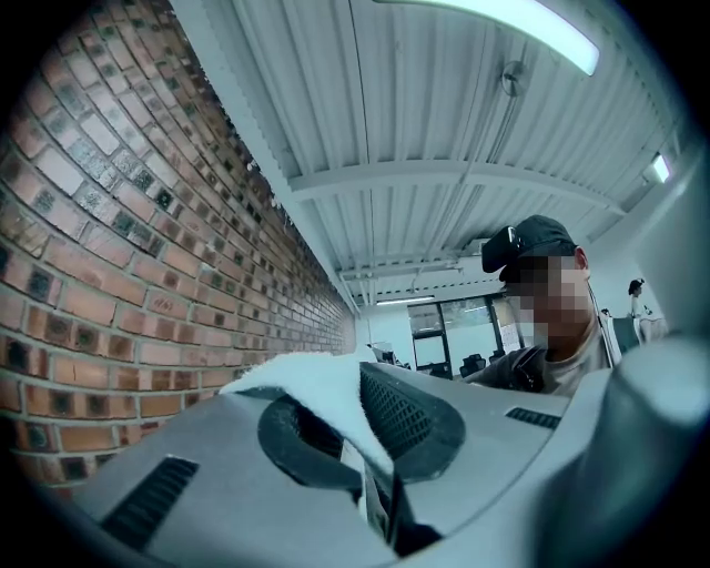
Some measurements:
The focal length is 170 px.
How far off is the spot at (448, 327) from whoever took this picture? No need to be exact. Depth: 398 centimetres.
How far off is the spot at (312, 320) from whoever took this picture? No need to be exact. Depth: 129 centimetres.
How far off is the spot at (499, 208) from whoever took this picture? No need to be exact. Depth: 158 centimetres.
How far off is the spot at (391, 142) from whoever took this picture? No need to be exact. Depth: 101 centimetres.
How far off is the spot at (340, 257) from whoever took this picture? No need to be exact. Depth: 249 centimetres.
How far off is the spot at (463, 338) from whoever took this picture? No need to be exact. Depth: 383 centimetres.
